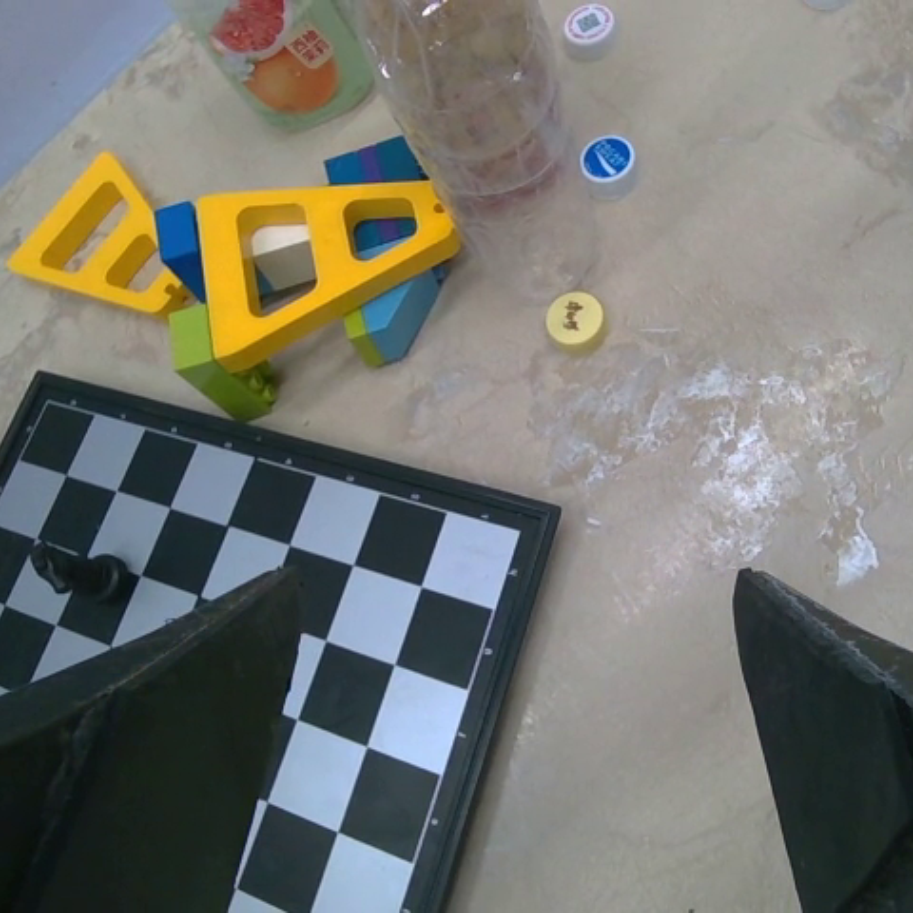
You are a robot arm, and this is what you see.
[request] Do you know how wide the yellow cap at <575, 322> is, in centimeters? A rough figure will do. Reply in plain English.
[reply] For the yellow cap at <575, 322>, the width is 3 centimetres.
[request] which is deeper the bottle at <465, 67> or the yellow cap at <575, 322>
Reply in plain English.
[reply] Seen from the camera, of the bottle at <465, 67> and the yellow cap at <575, 322> the further one is the yellow cap.
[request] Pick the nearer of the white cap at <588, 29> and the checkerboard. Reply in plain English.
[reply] For the white cap at <588, 29> versus the checkerboard, closer to the camera is the checkerboard.
